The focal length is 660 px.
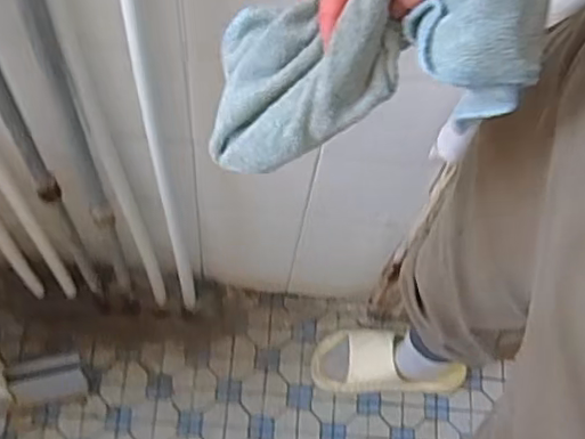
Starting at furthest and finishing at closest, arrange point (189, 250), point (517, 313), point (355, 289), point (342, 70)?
point (355, 289) → point (189, 250) → point (517, 313) → point (342, 70)

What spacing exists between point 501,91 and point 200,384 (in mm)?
922

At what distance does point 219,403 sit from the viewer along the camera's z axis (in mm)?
1141

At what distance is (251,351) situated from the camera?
1.188 metres

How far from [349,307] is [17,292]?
1.959 feet

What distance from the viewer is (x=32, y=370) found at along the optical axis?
1050mm

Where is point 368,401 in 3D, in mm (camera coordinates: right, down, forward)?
(138, 330, 1162)

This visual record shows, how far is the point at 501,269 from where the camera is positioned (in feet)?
1.970

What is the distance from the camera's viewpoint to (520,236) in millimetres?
553

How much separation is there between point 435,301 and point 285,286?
1.611 feet

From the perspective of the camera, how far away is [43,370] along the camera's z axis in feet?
3.457

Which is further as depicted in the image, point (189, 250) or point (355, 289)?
point (355, 289)

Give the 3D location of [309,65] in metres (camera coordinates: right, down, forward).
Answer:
(0.009, -0.083, 0.387)

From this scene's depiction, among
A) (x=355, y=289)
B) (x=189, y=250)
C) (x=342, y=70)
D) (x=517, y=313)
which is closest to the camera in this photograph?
(x=342, y=70)

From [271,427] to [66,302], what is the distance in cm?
42.7

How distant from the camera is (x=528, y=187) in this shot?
516 millimetres

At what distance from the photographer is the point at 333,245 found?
1.049 metres

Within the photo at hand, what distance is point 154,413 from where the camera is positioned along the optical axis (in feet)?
3.694

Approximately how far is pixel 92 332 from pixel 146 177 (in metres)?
0.417

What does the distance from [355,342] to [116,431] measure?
1.464 feet

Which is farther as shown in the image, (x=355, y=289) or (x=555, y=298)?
(x=355, y=289)

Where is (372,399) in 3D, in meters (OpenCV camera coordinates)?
(0.144, 0.326, 1.163)
